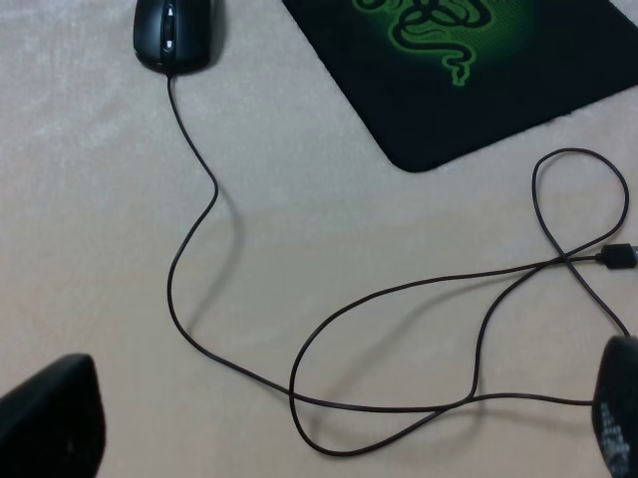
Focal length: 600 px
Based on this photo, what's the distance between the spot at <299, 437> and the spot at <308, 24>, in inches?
approx 12.9 inches
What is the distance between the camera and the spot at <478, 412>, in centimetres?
I'd say 33.4 centimetres.
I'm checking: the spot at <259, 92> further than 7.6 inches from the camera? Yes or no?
yes
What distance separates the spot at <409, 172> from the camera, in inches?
About 16.5 inches from the camera.
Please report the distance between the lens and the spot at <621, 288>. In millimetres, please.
Roughly 375 millimetres from the viewpoint.
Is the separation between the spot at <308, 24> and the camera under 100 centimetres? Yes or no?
yes
